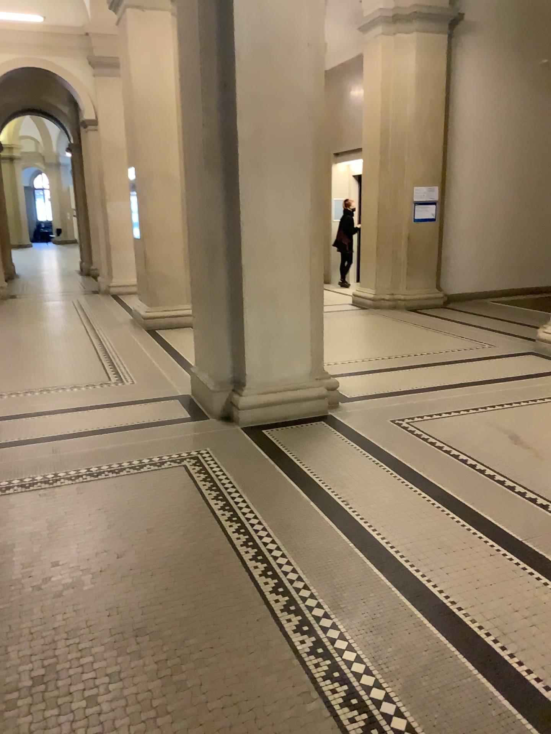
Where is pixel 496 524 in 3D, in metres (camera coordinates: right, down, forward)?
(1.06, 0.79, 2.91)

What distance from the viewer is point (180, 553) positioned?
2.72 meters

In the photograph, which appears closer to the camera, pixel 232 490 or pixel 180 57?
pixel 232 490

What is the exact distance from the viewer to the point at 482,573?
8.28ft

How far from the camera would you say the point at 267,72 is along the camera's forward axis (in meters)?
3.99

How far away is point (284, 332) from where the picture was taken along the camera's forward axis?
444 cm

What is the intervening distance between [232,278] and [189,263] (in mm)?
501

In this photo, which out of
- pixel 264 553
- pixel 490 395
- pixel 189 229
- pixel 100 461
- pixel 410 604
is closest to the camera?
pixel 410 604

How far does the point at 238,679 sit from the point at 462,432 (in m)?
2.61

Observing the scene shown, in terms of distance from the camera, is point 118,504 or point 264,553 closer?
point 264,553

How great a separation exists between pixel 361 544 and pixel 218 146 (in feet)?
9.27

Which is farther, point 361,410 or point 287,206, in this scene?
point 361,410

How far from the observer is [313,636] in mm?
2168

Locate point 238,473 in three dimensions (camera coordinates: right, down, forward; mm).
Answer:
(-212, 670, 3576)

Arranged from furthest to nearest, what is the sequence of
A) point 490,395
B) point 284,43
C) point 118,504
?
point 490,395 > point 284,43 > point 118,504

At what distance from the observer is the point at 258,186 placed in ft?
13.6

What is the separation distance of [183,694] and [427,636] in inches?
34.1

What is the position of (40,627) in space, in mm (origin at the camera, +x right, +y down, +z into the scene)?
(-860, 989, 2242)

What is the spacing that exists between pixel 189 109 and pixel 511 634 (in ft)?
11.9

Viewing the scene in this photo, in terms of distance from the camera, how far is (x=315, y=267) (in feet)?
15.0

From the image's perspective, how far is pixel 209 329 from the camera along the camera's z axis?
4.66 meters

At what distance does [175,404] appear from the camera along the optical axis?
4.82 m

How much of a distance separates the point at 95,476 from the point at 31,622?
1.32 m
